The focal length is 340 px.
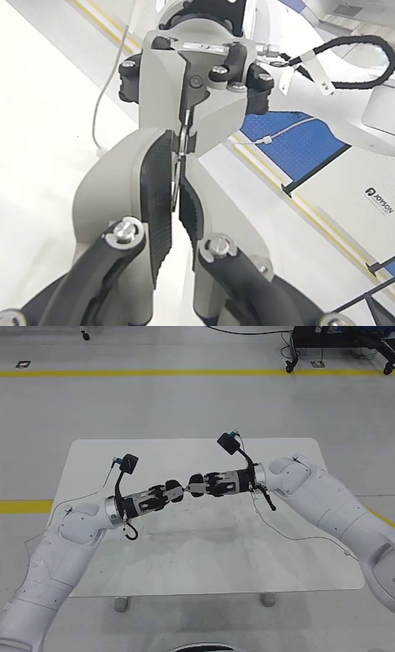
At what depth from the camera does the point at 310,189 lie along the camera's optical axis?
359.7 centimetres

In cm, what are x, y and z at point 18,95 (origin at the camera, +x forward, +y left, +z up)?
(46.6, 25.6, 9.7)

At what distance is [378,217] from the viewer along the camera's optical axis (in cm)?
363.3

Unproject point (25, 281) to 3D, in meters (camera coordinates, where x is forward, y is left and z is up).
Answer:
(0.308, 0.162, -0.112)

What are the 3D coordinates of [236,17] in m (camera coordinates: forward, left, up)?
(0.247, -0.028, 0.106)

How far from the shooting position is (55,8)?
2499mm

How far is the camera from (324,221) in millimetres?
3748

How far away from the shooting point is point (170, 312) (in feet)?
1.43

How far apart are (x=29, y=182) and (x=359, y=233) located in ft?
13.05

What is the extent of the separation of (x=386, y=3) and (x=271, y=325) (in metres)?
8.38

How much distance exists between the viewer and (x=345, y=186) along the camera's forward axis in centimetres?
352.9

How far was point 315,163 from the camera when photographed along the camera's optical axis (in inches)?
136.10

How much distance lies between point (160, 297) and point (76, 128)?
0.941 ft

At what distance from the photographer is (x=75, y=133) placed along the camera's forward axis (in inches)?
20.29

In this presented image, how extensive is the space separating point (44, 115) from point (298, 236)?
293.6 centimetres

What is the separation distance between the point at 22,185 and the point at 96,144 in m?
0.18

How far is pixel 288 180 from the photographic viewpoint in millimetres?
3593

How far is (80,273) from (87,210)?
0.082ft
